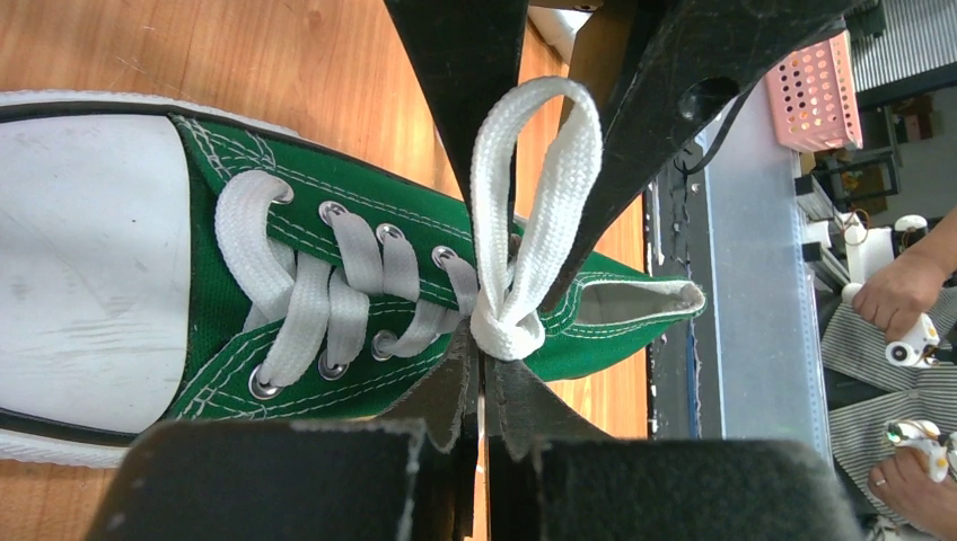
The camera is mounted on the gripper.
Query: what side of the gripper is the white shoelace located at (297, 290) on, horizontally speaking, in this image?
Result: left
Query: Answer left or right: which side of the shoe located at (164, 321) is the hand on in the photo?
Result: right
